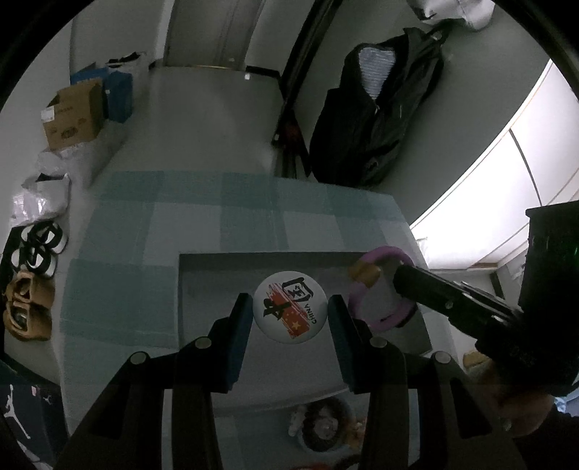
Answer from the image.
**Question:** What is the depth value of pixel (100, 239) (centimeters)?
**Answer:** 15.0 cm.

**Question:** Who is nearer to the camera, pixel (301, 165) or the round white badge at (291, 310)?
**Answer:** The round white badge at (291, 310).

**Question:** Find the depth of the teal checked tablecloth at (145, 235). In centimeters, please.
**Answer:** 17.2 cm.

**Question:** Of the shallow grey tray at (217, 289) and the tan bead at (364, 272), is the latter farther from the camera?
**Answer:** Nope.

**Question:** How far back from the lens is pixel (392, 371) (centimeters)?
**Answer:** 5.7 cm.

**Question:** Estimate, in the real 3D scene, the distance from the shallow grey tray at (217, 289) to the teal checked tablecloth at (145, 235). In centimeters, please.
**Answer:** 8.7 cm.

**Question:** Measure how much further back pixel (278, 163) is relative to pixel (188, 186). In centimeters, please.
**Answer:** 70.1 cm.

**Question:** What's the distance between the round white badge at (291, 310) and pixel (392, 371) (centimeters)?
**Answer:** 6.2 cm.

